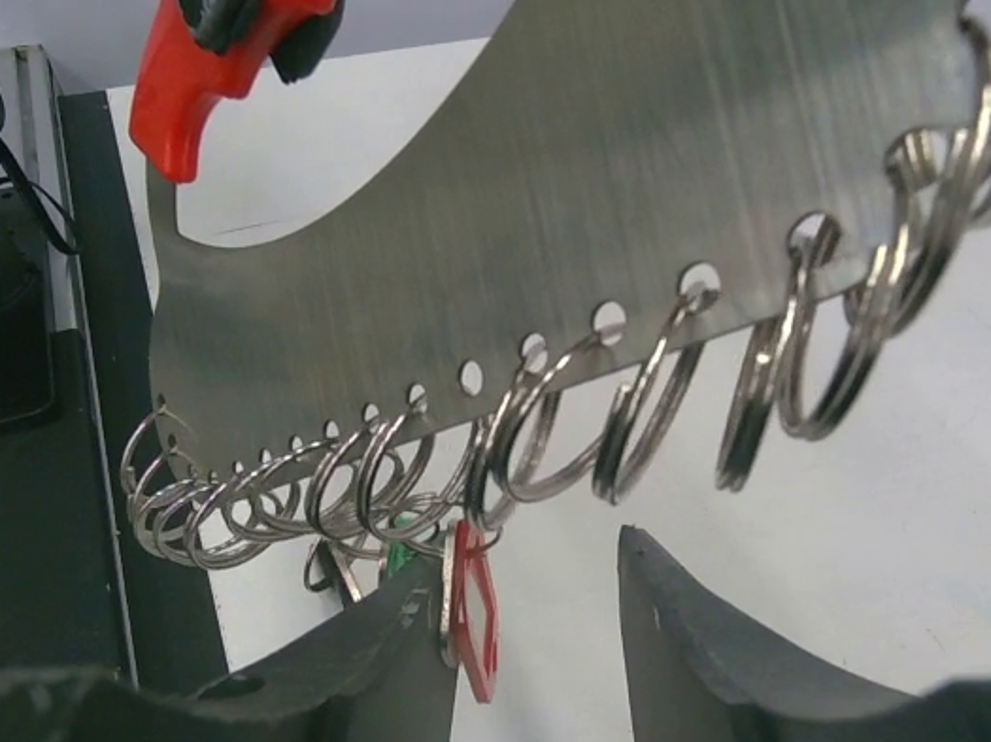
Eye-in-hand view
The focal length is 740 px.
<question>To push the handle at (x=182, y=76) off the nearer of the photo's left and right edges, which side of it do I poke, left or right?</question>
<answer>Right</answer>
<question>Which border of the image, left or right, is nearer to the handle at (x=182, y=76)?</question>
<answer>Left</answer>
